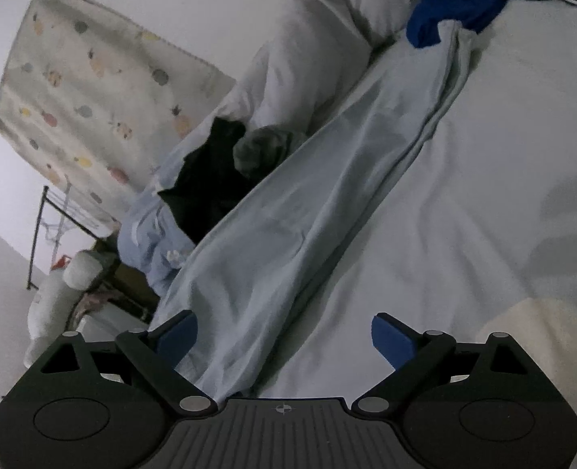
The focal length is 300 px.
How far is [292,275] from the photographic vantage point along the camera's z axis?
0.321 metres

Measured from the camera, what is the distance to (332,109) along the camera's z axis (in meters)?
0.743

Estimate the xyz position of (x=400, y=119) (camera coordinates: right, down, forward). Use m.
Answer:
(0.164, -0.169, 0.399)

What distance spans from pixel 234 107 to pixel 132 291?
1.144m

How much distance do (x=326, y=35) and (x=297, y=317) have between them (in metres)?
0.704

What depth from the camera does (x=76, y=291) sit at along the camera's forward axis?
1231 millimetres

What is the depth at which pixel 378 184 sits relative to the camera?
339mm

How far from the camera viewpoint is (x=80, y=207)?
1.562m

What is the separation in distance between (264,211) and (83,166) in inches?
59.49

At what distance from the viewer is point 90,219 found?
63.44 inches

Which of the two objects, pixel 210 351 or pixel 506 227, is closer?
pixel 506 227

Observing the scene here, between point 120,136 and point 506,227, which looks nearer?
point 506,227

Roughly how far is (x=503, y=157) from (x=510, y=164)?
11 millimetres

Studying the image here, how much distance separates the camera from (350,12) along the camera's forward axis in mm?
665

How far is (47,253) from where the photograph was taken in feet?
5.775

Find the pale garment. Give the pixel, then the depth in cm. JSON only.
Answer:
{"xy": [308, 197], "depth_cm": 45.6}

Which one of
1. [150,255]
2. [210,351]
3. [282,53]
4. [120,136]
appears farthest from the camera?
[120,136]

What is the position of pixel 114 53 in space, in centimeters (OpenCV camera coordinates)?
(-83.6, -88.6, 109.6)

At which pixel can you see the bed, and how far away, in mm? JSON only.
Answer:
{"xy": [489, 174], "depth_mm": 219}
